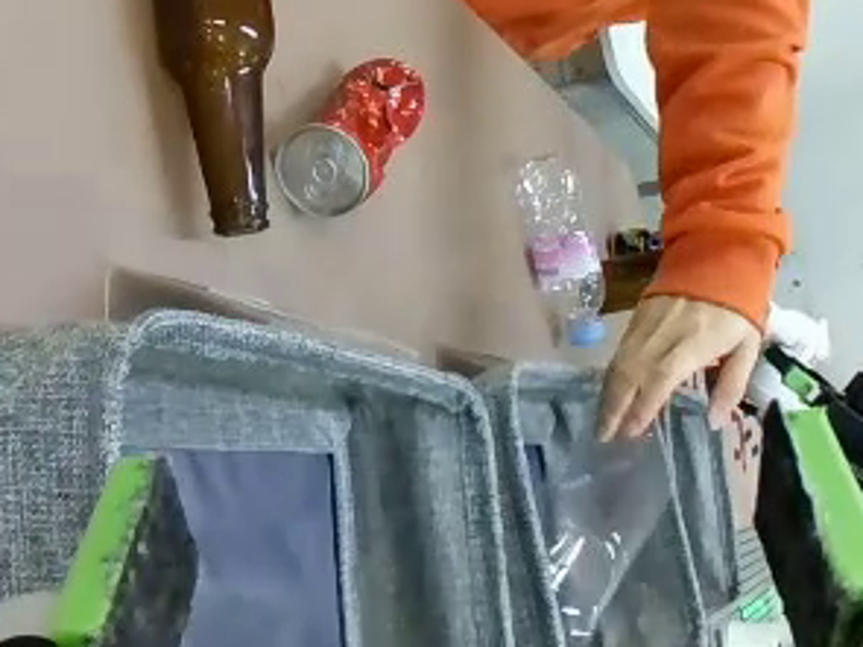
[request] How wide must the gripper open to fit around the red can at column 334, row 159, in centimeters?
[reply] 4.6
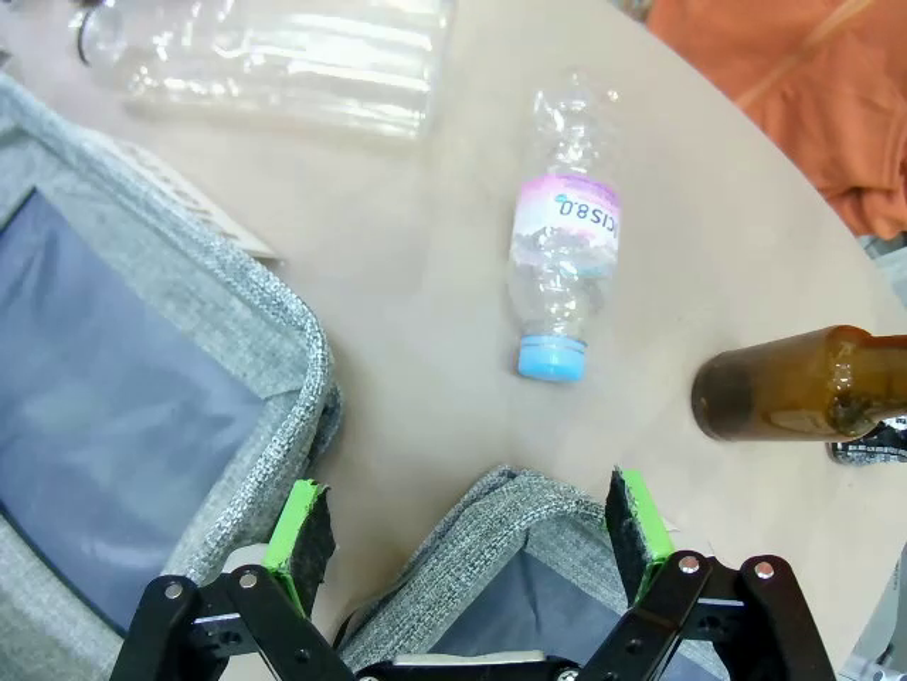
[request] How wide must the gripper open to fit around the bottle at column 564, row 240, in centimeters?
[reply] 5.7
